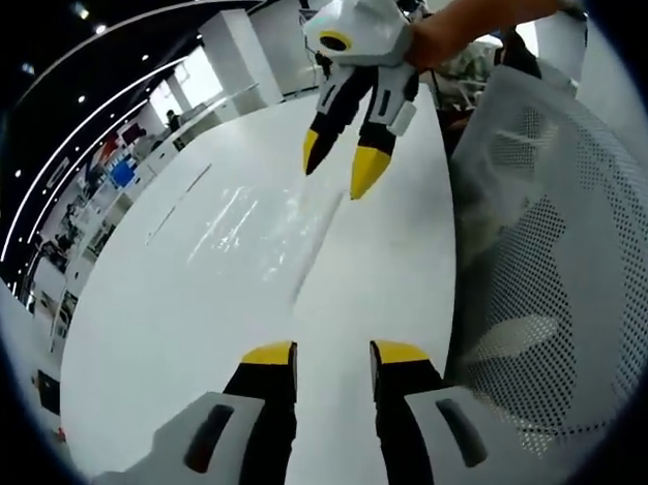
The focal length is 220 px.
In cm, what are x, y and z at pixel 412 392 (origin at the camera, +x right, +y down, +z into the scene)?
(3.2, 5.5, 6.2)

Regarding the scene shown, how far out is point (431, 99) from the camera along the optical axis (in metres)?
0.43

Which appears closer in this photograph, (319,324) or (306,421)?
(306,421)

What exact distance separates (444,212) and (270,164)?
323mm

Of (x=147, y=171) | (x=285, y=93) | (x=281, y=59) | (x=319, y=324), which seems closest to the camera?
(x=319, y=324)

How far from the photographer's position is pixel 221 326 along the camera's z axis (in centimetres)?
21.1

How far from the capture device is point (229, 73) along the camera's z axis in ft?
11.17

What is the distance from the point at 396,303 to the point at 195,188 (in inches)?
20.80

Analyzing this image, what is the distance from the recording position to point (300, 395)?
0.484ft

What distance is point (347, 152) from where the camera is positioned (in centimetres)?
34.6

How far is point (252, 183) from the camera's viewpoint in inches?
14.85

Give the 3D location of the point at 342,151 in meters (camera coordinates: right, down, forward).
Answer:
(0.030, -0.156, 0.352)

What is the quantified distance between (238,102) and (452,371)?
13.979ft

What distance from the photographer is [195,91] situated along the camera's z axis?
3.74m

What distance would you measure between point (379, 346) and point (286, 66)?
511.7cm

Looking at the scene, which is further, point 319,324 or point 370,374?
point 319,324

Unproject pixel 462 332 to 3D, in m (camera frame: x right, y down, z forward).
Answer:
(0.114, 0.075, 0.145)

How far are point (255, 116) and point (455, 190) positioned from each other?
2.720ft

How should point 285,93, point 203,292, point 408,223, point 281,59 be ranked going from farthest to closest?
point 285,93, point 281,59, point 203,292, point 408,223

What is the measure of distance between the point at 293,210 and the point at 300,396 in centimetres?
22.2

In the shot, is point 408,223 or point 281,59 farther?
point 281,59

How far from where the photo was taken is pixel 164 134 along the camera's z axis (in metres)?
2.96

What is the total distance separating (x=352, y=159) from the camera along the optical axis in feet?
1.07
